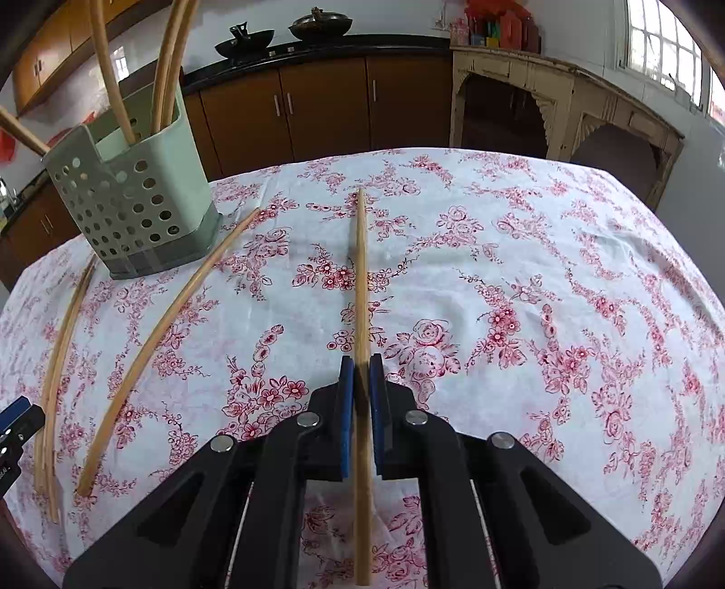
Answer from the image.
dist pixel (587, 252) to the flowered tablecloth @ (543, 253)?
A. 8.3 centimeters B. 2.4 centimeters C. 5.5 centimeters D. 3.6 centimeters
C
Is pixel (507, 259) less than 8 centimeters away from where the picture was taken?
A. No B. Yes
A
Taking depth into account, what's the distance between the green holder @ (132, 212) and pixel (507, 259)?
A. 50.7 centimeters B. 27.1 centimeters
B
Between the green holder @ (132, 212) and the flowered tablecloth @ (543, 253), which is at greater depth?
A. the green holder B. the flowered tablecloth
B
